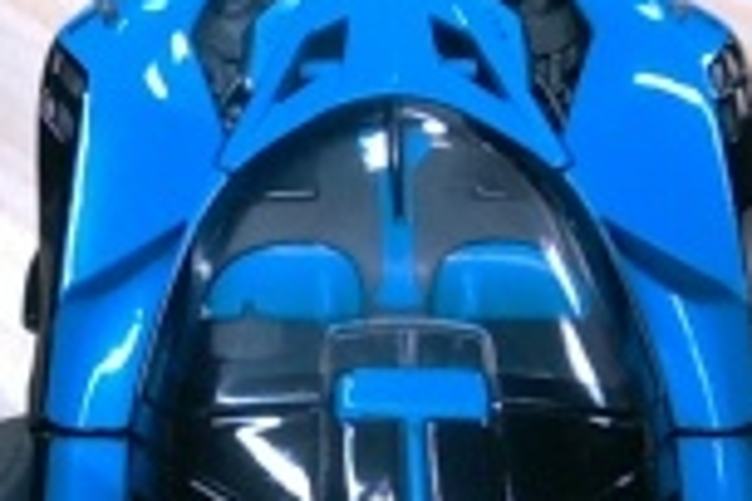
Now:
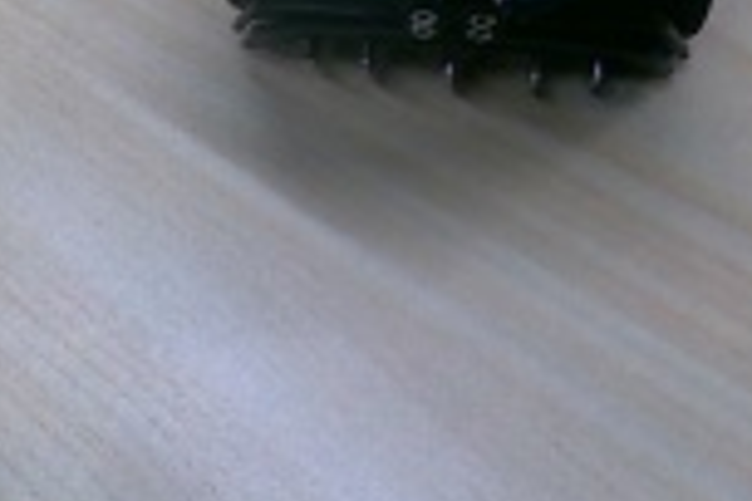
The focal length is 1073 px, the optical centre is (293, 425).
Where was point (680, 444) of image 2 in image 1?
out of view
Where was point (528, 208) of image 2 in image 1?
out of view
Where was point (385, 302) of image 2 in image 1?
out of view
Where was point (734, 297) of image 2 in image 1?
out of view
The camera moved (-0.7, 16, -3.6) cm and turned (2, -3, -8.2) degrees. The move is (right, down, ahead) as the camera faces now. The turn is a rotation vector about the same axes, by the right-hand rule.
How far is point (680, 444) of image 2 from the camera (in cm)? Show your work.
Same point in image 1: out of view, so can't triangulate
Depth ≈ 12.1 cm
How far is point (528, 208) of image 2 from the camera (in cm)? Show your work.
Same point in image 1: out of view, so can't triangulate
Depth ≈ 13.7 cm
